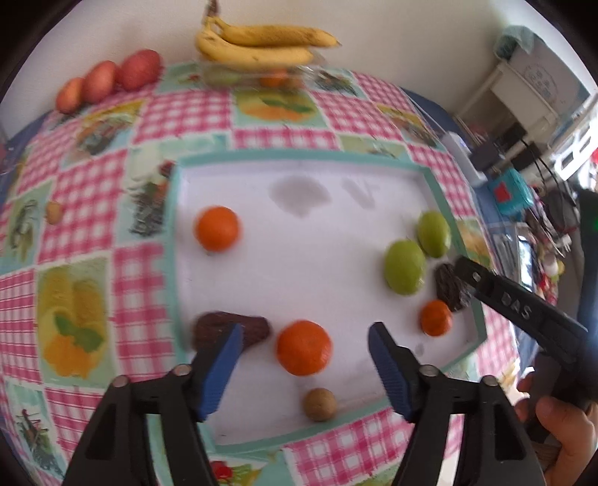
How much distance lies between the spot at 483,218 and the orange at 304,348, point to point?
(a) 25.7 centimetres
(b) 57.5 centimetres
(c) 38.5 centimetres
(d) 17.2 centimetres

(c) 38.5 centimetres

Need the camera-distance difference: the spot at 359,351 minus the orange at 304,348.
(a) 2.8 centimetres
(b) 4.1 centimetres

(b) 4.1 centimetres

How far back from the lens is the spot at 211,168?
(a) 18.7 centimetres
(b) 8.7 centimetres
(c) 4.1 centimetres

(a) 18.7 centimetres

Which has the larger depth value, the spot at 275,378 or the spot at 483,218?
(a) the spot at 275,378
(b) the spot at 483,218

(b) the spot at 483,218

